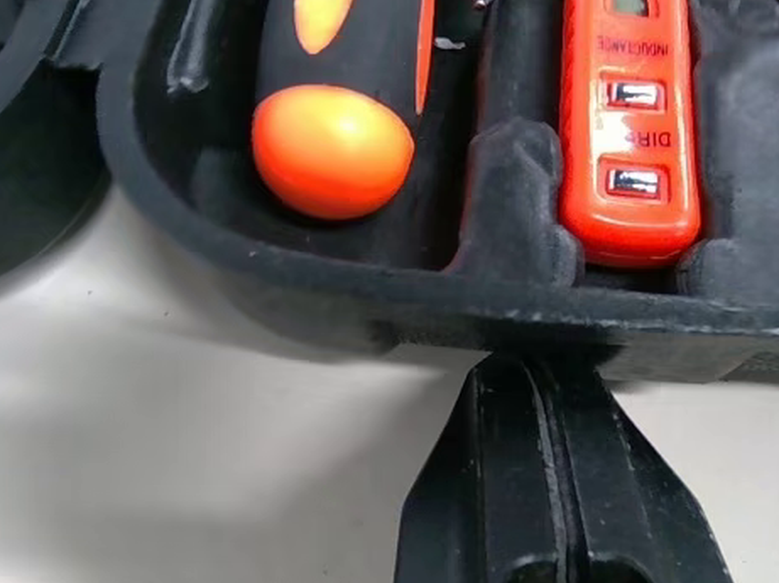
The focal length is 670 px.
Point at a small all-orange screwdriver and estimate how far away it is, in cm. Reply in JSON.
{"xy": [348, 21], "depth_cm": 9.8}
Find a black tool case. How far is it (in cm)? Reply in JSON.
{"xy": [142, 19], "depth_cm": 8.9}
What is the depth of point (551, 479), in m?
0.064
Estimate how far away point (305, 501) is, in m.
0.098
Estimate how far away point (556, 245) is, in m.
0.089
